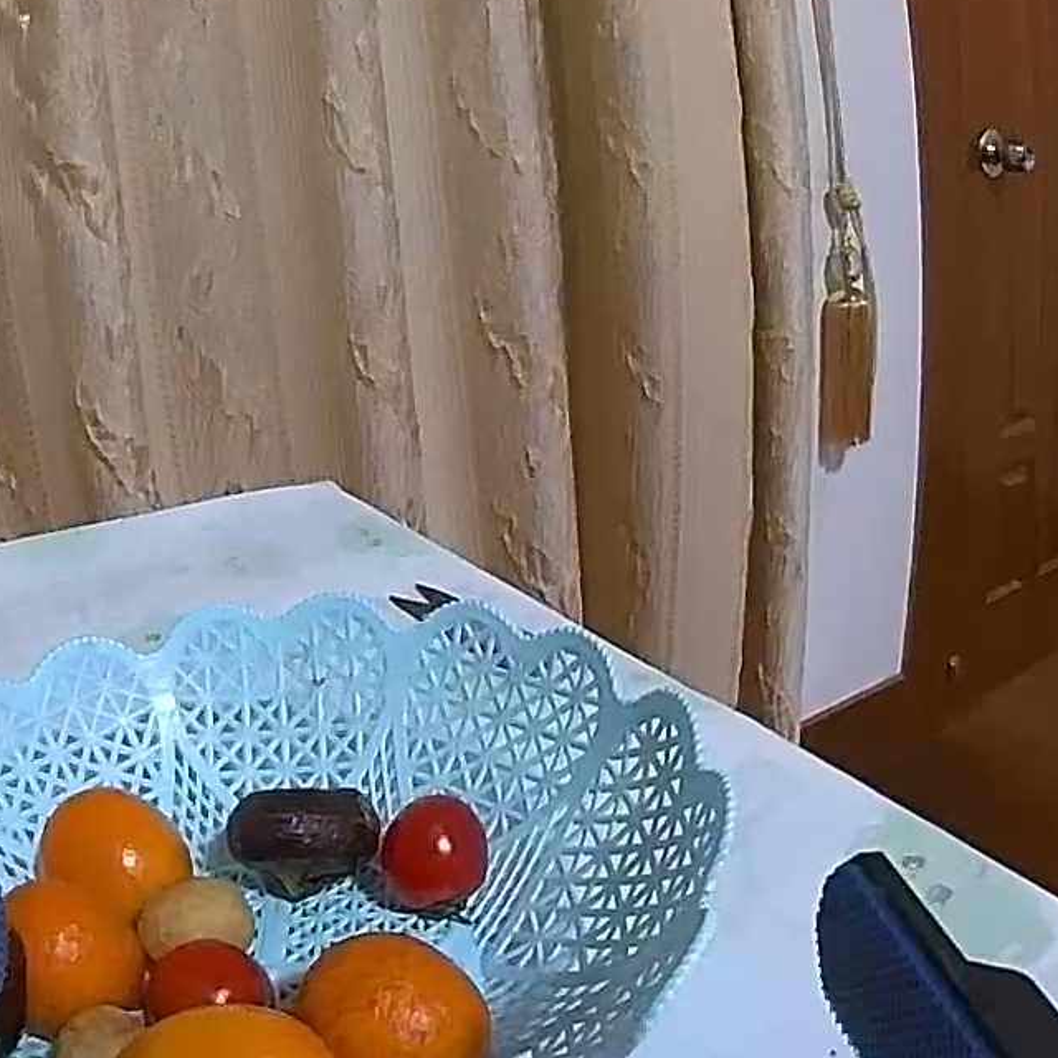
the dark fruit real width = 4 centimetres
the blue basket near (548, 724)–the dark fruit near (303, 824) distance = 7 centimetres
